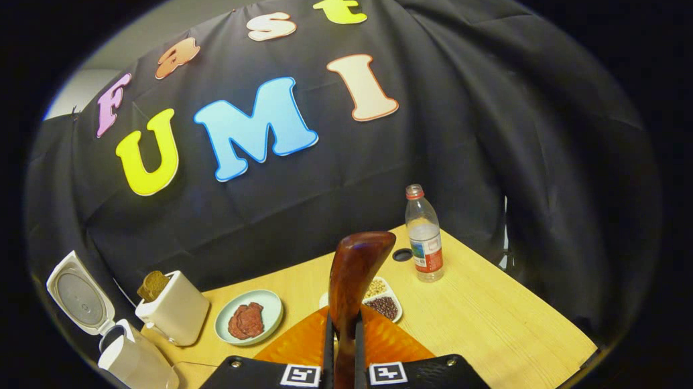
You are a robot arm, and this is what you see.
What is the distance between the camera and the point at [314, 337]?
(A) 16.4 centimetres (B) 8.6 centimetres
(B)
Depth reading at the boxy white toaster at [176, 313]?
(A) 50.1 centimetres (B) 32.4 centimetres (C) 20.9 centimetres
(B)
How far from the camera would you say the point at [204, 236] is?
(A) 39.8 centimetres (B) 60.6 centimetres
(B)
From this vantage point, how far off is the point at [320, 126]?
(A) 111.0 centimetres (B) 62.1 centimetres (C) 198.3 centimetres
(B)
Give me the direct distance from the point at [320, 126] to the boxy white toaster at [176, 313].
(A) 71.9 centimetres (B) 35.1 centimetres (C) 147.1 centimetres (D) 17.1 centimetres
(A)
